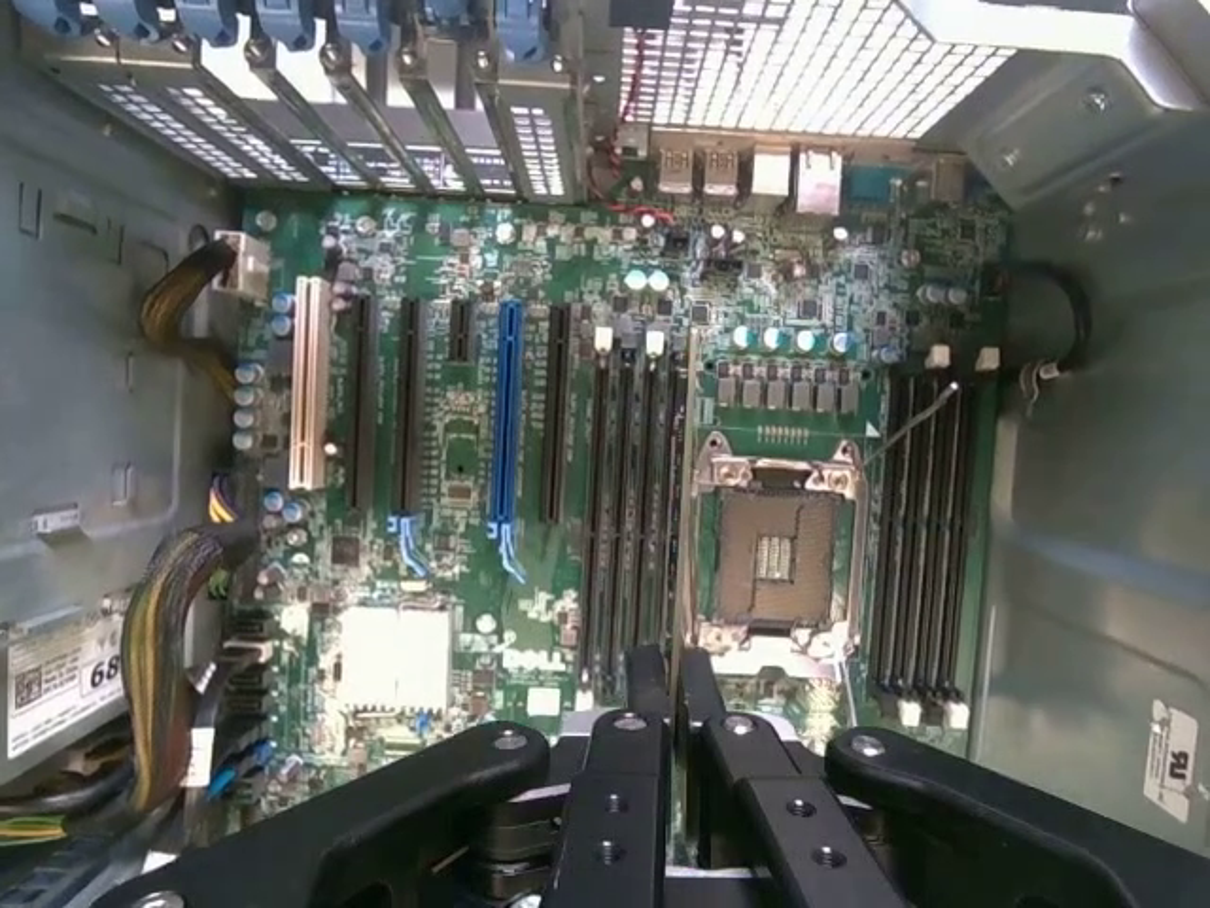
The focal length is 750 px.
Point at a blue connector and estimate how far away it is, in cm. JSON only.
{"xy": [501, 506], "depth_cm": 30.4}
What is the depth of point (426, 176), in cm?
28.4
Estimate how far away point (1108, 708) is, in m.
0.241
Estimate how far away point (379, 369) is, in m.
0.307
